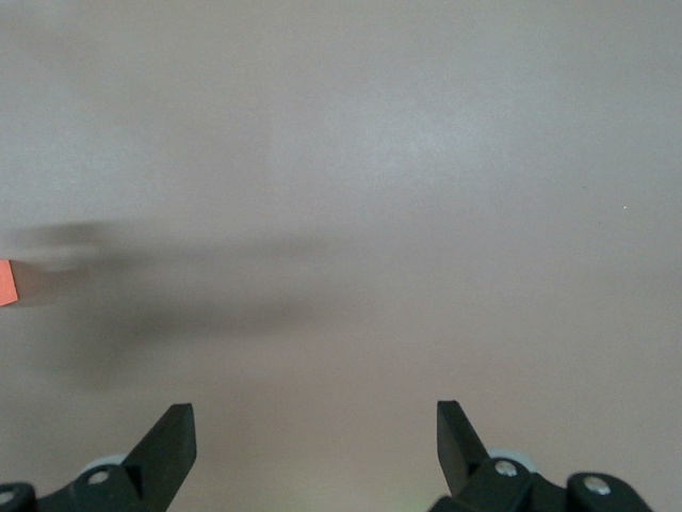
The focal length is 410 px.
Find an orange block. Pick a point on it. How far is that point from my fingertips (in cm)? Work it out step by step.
Where the fingertips would meet: pixel (316, 407), depth ≈ 16.4 cm
Orange block: pixel (7, 288), depth ≈ 60.0 cm
Ahead = object depth − fingertip depth = 60.0 − 16.4 = 43.6 cm
Right of the fingertips ≈ -48.3 cm
Down from the fingertips ≈ -1.4 cm
Straight-line distance = √(ahead² + right² + down²) = √(43.6² + (-48.3)² + (-1.4)²) = 65.1 cm
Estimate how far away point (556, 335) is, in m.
0.615
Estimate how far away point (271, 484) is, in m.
0.664
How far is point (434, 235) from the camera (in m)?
0.592
